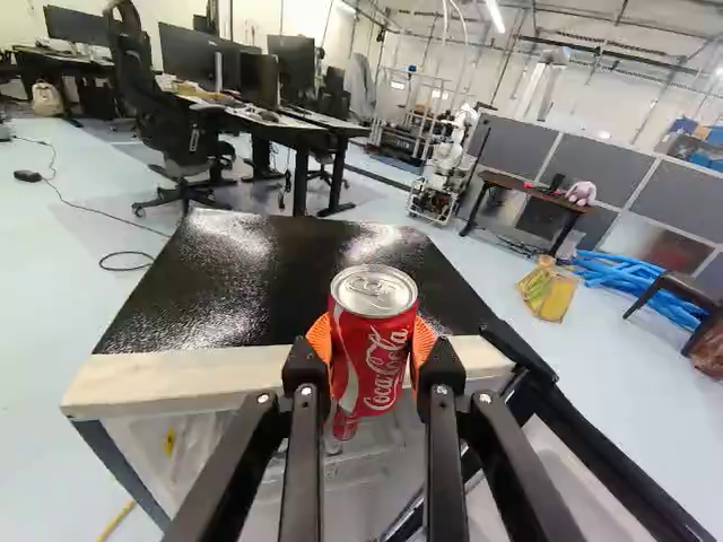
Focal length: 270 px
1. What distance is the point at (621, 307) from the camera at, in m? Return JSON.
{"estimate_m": 2.37}
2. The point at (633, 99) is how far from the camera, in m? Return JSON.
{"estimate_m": 5.26}
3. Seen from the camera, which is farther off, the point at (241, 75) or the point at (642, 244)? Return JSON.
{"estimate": "point at (642, 244)"}
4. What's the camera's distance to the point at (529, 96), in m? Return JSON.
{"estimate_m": 3.15}
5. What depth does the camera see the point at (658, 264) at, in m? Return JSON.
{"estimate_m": 2.72}
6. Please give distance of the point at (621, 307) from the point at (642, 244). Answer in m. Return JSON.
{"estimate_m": 0.89}
